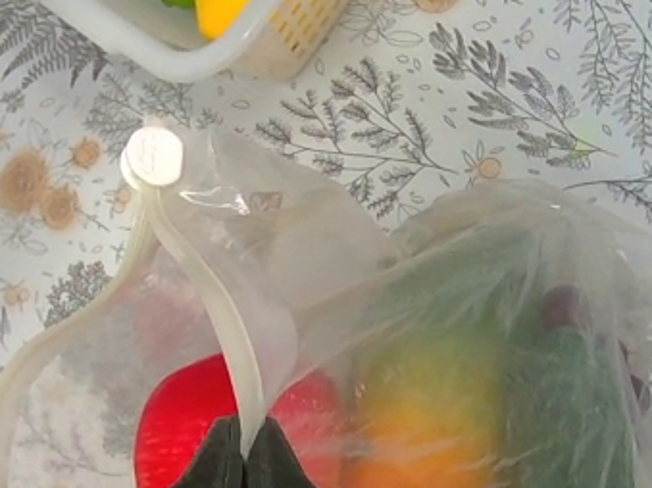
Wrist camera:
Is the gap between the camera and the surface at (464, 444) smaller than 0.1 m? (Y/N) N
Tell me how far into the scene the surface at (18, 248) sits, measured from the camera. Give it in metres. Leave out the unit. 0.493
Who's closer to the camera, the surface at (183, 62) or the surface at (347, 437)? surface at (347, 437)
